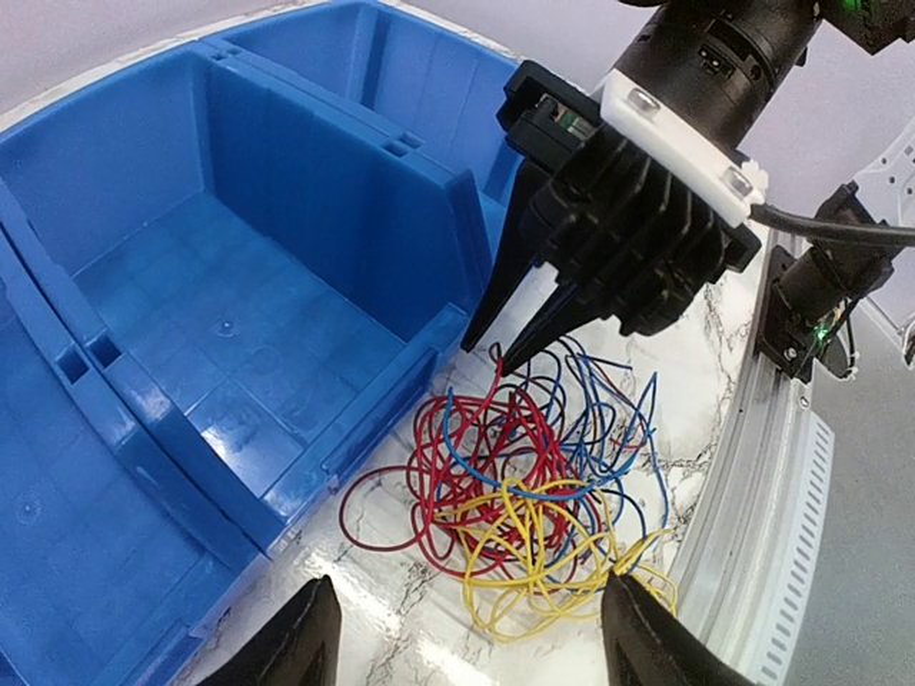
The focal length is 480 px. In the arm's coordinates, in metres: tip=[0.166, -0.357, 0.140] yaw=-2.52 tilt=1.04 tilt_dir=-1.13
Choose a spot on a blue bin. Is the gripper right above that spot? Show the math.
Blue bin: at (246, 243)
Spot straight below the gripper: (393, 618)
Offset right in the image ≈ -0.109 m
Offset up in the image ≈ 0.210 m
Image right, in the arm's axes = (cos(yaw), sin(yaw)) = (cos(-2.52), sin(-2.52)) = (-0.813, -0.582)
Image up, in the arm's axes = (-sin(yaw), cos(yaw)) = (0.582, -0.813)
Move = offset right · image right + offset up · image up = -0.109 · (-0.813, -0.582) + 0.210 · (0.582, -0.813) = (0.211, -0.107) m
New position = tip + move = (0.166, -0.357) + (0.211, -0.107) = (0.377, -0.464) m
Length of the move = √(0.211² + (-0.107)²) = 0.237 m
Lined up (within 0.02 m)? 0.237 ≥ 0.02, so no
